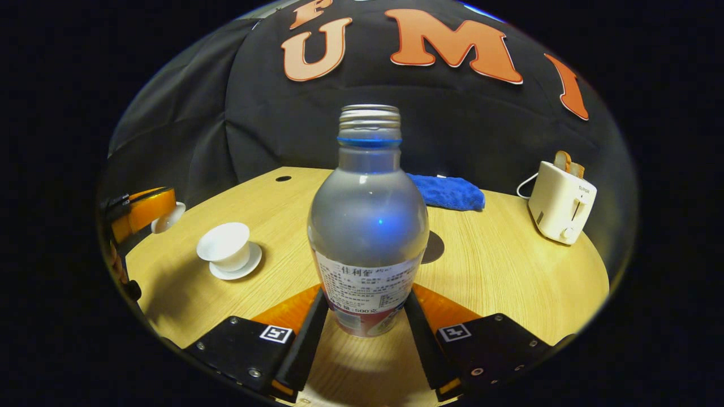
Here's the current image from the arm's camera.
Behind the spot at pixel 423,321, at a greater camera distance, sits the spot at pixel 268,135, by 51 cm.
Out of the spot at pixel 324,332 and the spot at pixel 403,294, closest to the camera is the spot at pixel 403,294.
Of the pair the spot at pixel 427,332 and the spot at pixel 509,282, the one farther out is the spot at pixel 509,282.
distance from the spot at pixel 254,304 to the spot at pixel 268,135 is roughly 67 cm
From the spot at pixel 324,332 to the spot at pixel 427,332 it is 12 cm.
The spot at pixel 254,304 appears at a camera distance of 16 cm.
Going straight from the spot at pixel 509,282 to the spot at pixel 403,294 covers 21 cm.
